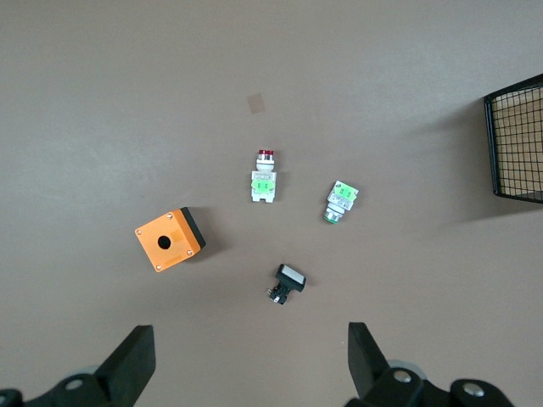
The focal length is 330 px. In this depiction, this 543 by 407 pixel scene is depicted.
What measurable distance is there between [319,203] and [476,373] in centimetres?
39.7

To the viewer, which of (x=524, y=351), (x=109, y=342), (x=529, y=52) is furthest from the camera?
(x=109, y=342)

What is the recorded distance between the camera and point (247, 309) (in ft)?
1.901

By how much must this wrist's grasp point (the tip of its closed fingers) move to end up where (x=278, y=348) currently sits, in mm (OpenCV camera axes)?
(18, 189, 420)

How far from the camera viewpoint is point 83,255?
23.38 inches

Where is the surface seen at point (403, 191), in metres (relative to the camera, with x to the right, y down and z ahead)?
(0.207, -0.026, 0.527)

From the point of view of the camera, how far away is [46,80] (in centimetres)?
55.5

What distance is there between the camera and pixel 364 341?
0.130m

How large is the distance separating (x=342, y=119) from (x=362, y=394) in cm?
45.9

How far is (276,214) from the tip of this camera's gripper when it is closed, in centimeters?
39.0

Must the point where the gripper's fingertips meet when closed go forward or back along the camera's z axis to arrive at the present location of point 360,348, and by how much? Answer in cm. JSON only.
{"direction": "back", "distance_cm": 3.7}

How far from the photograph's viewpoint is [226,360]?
597 mm

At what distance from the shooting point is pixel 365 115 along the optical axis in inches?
20.33

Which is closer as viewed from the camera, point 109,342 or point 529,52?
point 529,52

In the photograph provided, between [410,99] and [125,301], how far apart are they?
0.599m

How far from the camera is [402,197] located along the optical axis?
0.528m

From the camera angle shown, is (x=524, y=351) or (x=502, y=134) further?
(x=524, y=351)

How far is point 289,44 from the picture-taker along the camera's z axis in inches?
20.16

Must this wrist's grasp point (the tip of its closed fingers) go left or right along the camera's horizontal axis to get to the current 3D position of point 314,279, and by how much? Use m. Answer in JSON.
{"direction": "right", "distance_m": 0.079}

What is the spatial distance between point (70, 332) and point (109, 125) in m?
0.398

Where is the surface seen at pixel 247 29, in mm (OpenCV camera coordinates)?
(-42, -280, 514)

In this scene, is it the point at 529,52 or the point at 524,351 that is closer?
the point at 529,52

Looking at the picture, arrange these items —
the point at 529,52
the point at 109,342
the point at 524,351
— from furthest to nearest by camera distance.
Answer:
the point at 109,342 → the point at 524,351 → the point at 529,52

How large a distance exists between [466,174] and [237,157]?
1.201 ft

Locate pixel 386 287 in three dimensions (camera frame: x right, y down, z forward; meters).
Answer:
(0.188, 0.134, 0.550)

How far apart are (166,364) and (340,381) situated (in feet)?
1.052

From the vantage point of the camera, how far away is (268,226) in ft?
1.821
